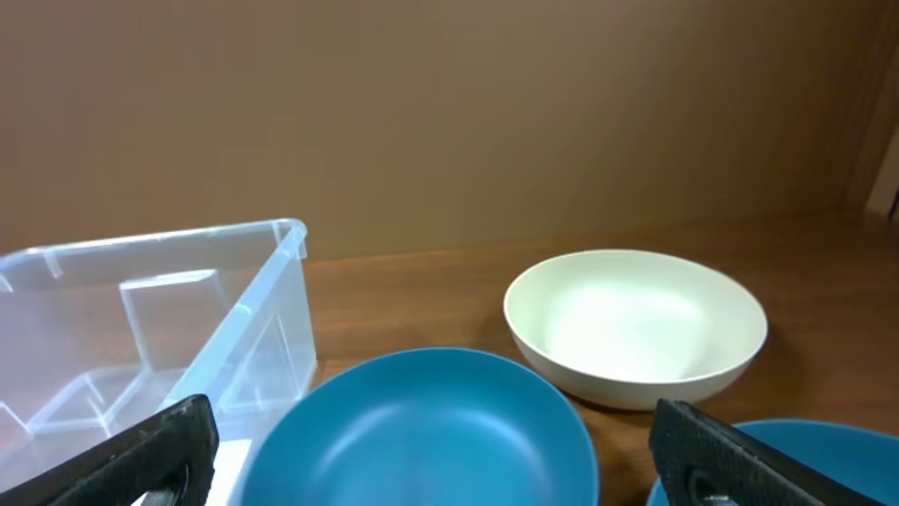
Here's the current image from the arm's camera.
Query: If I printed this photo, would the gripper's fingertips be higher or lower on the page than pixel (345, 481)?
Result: In the photo, the gripper's fingertips appear higher than pixel (345, 481).
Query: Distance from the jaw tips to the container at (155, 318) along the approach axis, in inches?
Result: Depth-wise, along the approach, the container at (155, 318) lies in front of the fingers by 11.2 in.
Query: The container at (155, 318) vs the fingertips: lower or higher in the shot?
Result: The container at (155, 318) is higher in the shot.
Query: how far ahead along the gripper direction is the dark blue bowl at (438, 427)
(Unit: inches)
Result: The fingertips would draw even with the dark blue bowl at (438, 427) after a forward move of 7.0 in.
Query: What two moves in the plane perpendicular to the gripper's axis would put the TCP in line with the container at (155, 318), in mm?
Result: To center the container at (155, 318) on the tool axis, the gripper moves 273 mm to the left and 161 mm down.
